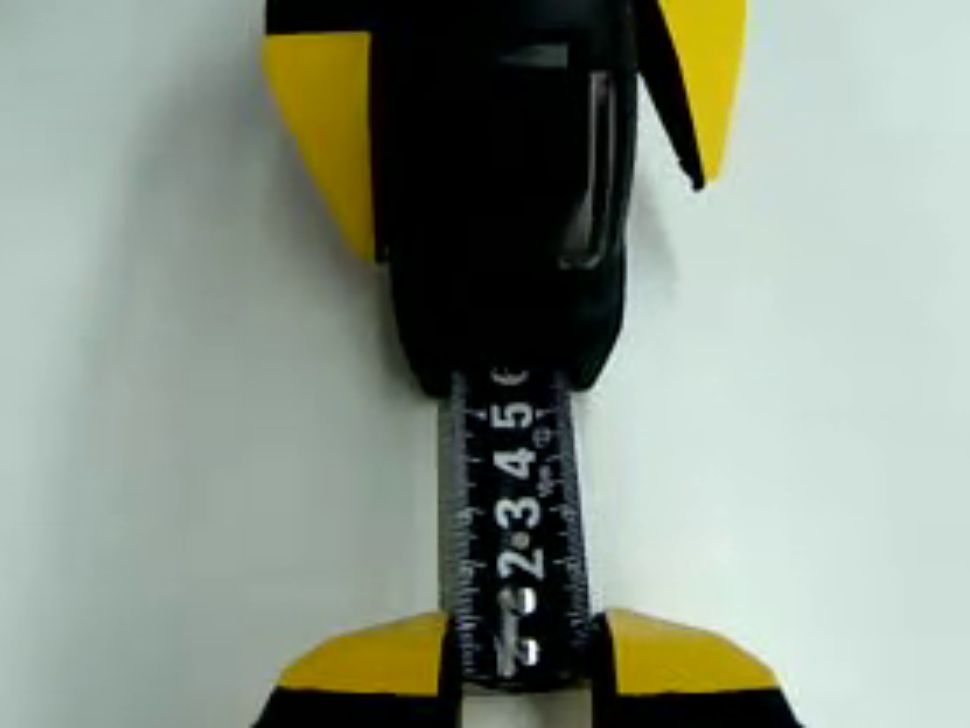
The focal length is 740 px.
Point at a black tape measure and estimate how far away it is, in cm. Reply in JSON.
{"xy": [516, 586], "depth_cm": 11.7}
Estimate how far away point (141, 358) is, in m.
0.16
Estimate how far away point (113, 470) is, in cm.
14.2
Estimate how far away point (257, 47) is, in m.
0.24
